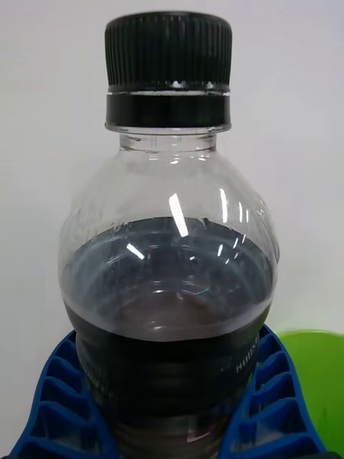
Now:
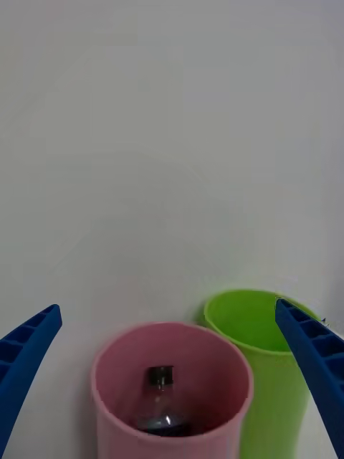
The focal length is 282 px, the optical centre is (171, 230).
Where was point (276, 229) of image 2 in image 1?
out of view
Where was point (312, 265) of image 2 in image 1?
out of view
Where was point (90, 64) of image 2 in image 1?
out of view
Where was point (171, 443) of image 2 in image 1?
out of view
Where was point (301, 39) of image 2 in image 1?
out of view
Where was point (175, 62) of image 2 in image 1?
out of view
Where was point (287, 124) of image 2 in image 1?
out of view
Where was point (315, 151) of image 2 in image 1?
out of view
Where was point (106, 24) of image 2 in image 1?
out of view
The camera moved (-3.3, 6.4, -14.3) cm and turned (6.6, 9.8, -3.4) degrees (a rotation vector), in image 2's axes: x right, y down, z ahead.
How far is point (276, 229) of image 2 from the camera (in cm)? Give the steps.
Match in image 1: out of view, so can't triangulate
Depth ≈ 53.0 cm
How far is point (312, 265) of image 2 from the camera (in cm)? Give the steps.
Match in image 1: out of view, so can't triangulate
Depth ≈ 66.5 cm
